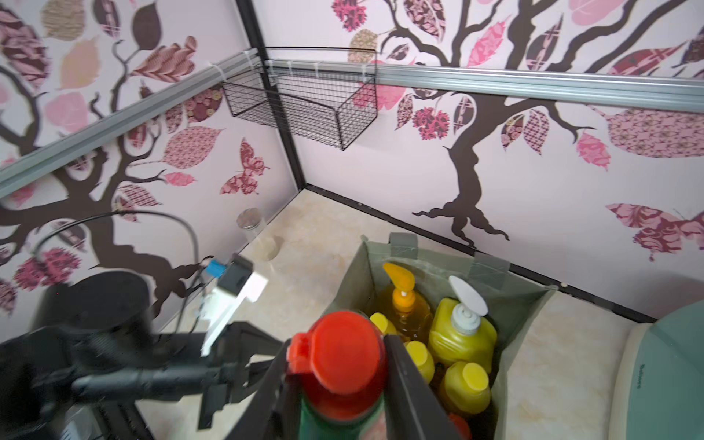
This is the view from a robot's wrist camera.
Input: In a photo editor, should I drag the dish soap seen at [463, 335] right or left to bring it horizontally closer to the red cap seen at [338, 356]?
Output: left
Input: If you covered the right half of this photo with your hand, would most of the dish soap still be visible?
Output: no
